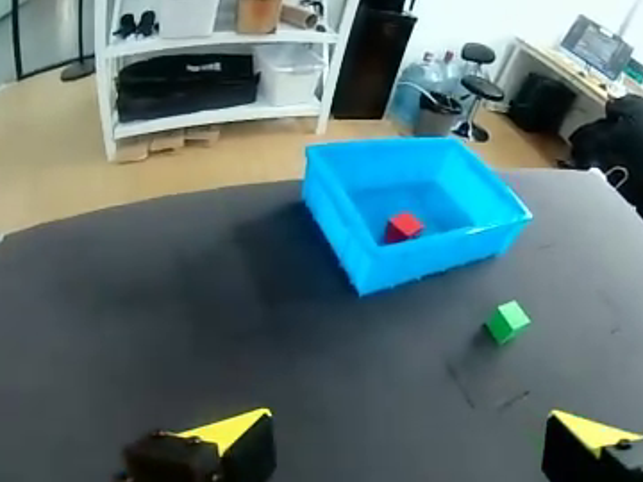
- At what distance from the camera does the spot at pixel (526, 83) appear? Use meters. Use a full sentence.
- Measured from the camera, the spot at pixel (526, 83) is 2.44 meters away.
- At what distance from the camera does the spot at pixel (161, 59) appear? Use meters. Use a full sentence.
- Measured from the camera, the spot at pixel (161, 59) is 1.62 meters away.
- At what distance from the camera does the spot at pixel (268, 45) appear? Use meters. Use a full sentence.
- Measured from the camera, the spot at pixel (268, 45) is 1.83 meters away.
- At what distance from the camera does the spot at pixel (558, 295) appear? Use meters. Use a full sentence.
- Measured from the camera, the spot at pixel (558, 295) is 0.41 meters away.
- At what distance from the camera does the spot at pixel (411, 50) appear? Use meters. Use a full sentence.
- Measured from the camera, the spot at pixel (411, 50) is 2.14 meters away.
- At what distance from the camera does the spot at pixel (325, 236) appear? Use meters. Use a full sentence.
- Measured from the camera, the spot at pixel (325, 236) is 0.42 meters away.
